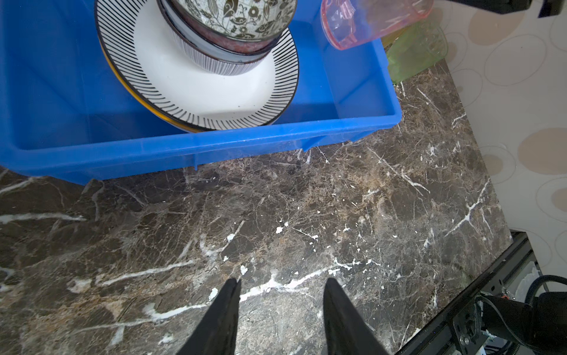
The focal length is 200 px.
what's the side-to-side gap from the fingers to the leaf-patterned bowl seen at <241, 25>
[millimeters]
left 39 mm
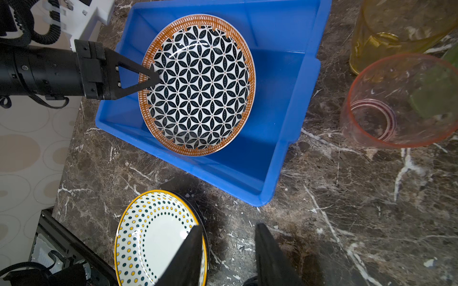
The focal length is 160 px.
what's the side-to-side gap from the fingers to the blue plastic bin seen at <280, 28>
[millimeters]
right 81 mm
